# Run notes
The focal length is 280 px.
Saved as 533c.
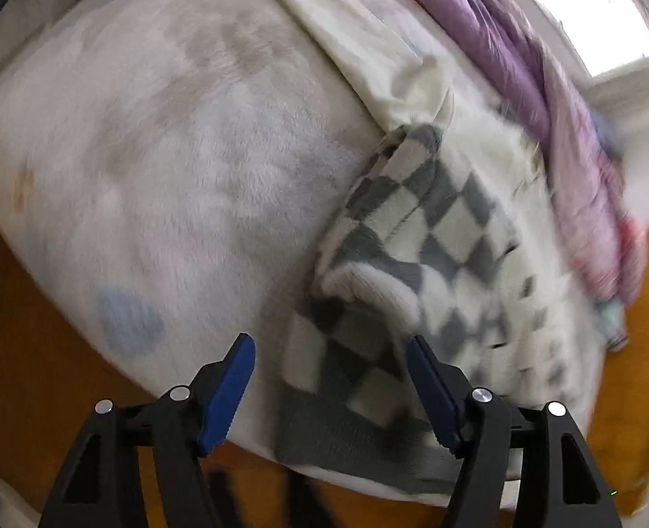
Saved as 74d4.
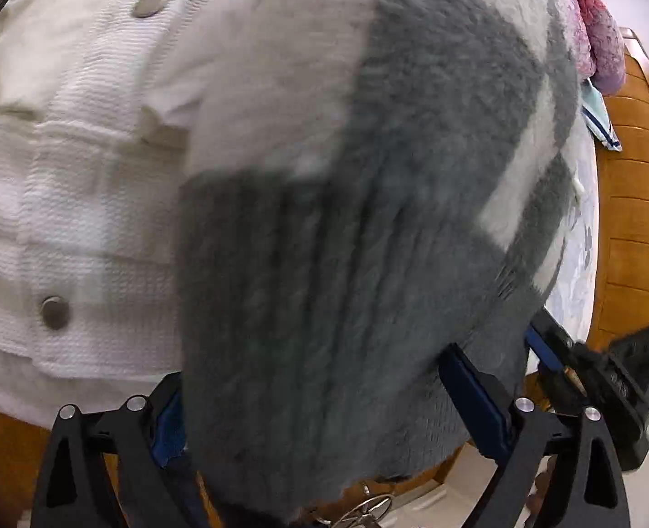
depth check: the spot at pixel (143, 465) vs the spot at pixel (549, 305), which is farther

The spot at pixel (549, 305) is further.

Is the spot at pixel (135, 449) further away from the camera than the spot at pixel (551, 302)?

no

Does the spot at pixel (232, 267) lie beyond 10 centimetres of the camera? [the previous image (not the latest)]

yes

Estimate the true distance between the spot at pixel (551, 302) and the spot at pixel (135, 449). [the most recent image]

It comes to 57.0 centimetres.

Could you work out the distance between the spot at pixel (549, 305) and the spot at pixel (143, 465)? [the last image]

Approximately 56.3 centimetres.

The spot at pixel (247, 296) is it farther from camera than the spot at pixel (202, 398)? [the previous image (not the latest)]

yes

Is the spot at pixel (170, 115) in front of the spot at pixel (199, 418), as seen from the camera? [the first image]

no

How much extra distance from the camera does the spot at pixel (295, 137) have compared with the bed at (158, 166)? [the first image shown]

By about 4.8 centimetres.

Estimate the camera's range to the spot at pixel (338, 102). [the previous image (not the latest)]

About 22.9 centimetres from the camera.

